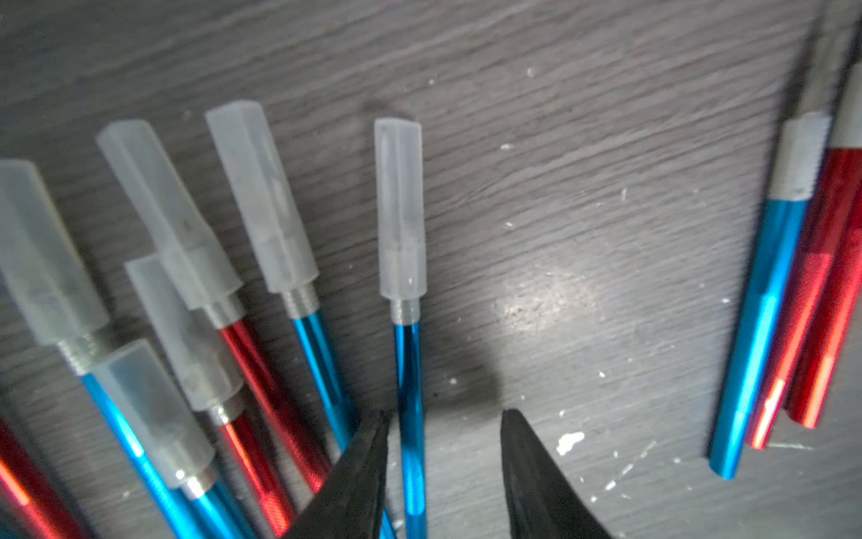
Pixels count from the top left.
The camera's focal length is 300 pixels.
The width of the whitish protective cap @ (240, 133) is 12 mm.
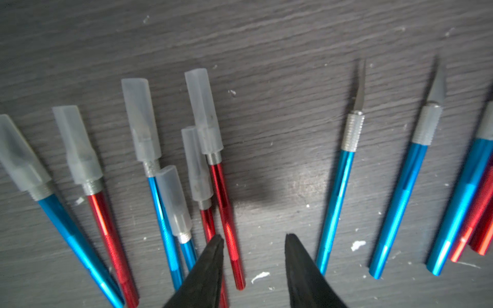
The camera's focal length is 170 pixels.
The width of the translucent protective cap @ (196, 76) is 11 mm.
